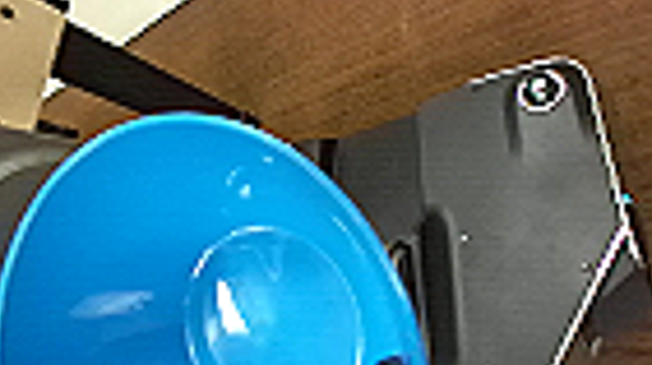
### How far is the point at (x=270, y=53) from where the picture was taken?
104.0 cm

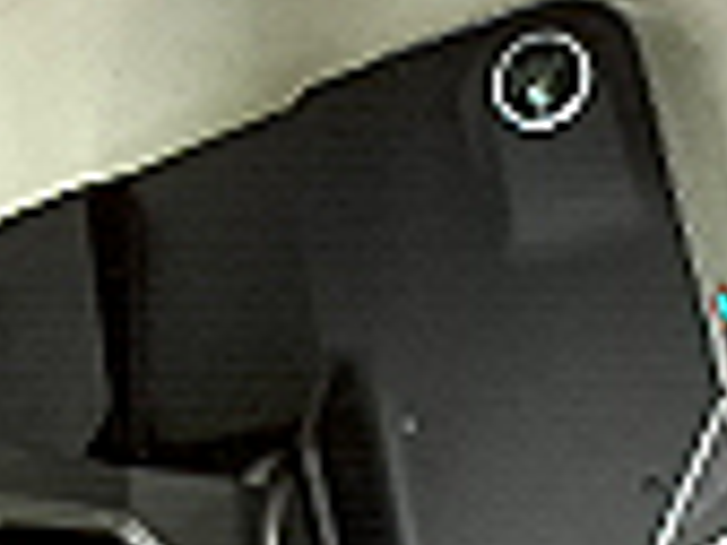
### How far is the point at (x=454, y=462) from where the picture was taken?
46.1 cm

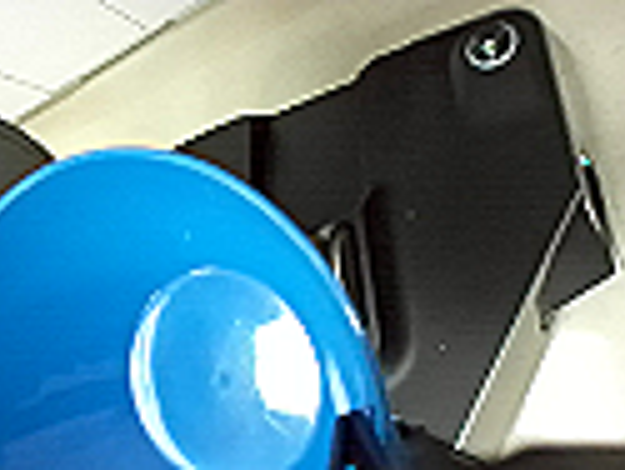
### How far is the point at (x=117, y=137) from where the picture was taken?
131.5 cm

